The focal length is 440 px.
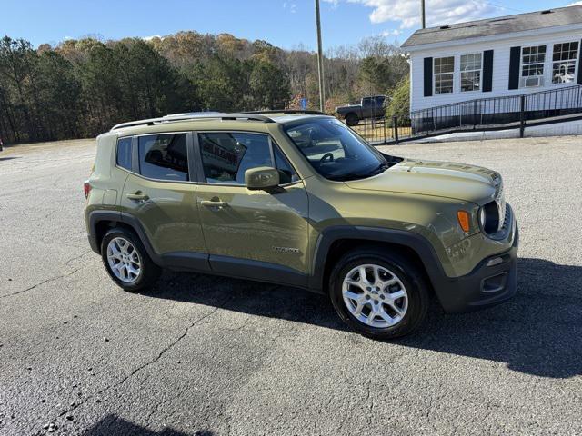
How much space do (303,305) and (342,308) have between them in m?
0.70

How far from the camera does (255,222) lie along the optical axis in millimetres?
3775

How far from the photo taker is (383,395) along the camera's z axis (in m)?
2.87

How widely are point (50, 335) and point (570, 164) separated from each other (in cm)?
1059

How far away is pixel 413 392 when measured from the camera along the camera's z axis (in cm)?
287

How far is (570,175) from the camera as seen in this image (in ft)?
28.8

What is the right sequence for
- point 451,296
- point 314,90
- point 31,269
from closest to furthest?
point 451,296 < point 31,269 < point 314,90

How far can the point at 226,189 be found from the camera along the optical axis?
3.92 meters

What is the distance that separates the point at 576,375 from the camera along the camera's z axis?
286cm

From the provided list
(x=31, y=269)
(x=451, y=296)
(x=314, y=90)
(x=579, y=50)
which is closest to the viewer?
(x=451, y=296)

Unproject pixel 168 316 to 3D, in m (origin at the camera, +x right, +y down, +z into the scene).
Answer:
(-1.17, 0.94, 4.23)

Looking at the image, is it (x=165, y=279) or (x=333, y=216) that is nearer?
(x=333, y=216)

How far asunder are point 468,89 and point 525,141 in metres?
4.83

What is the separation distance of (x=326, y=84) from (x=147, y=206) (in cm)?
7586

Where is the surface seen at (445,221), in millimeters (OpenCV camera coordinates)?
(1091, 23, 3125)

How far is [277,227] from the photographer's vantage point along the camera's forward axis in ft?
12.1

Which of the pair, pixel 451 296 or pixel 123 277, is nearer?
pixel 451 296

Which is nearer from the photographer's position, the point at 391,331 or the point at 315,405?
the point at 315,405

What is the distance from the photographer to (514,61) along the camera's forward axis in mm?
17719

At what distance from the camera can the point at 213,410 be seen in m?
2.87

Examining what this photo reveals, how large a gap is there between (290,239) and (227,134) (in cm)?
113

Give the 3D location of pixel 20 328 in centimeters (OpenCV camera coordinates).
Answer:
(-260, 106, 424)

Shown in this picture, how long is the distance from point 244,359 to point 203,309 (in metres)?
1.05
